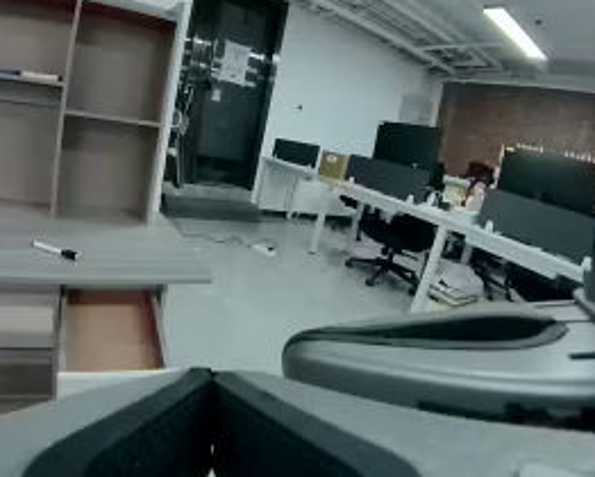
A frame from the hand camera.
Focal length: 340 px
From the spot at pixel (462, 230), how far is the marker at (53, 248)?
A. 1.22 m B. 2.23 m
B.
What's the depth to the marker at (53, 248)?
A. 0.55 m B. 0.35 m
A.
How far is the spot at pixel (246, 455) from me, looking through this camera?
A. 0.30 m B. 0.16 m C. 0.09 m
C.
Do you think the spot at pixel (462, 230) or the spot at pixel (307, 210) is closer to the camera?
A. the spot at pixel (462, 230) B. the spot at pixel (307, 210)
A.
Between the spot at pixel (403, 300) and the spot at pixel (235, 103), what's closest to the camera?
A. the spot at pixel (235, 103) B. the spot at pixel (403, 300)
B.
